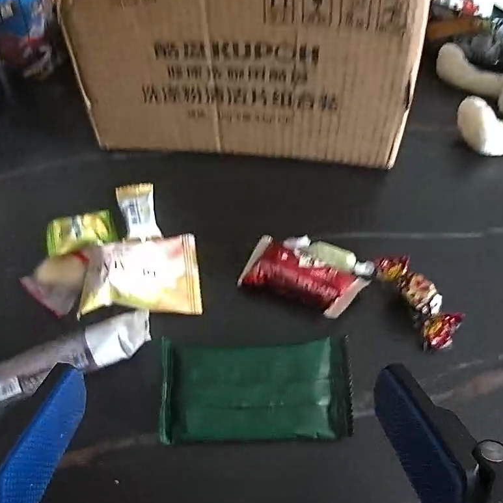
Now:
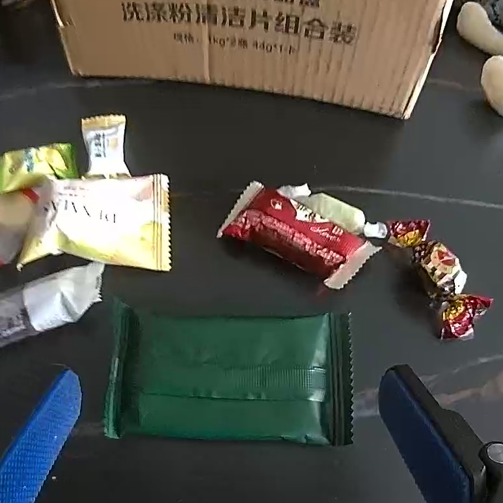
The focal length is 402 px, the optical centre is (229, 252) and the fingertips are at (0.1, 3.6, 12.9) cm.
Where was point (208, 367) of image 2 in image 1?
[237, 384]
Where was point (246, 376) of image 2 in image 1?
[267, 388]
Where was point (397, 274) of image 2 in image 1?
[385, 302]
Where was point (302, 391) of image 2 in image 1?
[312, 398]
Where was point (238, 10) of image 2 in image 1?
[240, 90]
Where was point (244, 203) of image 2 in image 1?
[257, 255]
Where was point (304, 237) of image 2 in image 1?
[306, 278]
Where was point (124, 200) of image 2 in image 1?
[161, 258]
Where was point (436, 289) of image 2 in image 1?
[416, 311]
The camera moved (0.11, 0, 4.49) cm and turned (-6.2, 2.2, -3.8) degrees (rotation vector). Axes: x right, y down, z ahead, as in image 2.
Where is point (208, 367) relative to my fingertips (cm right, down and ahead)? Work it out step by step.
Same point in image 1: (237, 384)
Lens distortion: too large to triangulate
Estimated depth ≈ 14.0 cm
Right of the camera ≈ -0.8 cm
Down from the camera ≈ 4.2 cm
Offset = (right, down, depth) − fingertips = (-0.8, 4.2, 14.0) − (0.1, 3.6, 12.9) = (-0.9, 0.6, 1.1) cm
Between the fingers? maybe
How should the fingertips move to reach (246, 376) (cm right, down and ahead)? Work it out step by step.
Same point in image 1: (267, 388)
Lens distortion: too large to triangulate
Estimated depth ≈ 13.9 cm
Right of the camera = (x − centre x) × depth / focal length = (246 − 229) × 13.9 / 402 = 0.6 cm
Down from the camera = (y − centre y) × depth / focal length = (376 − 252) × 13.9 / 402 = 4.3 cm
Offset = (right, down, depth) − fingertips = (0.6, 4.3, 13.9) − (0.1, 3.6, 12.9) = (0.5, 0.7, 1.0) cm
Between the fingers? maybe
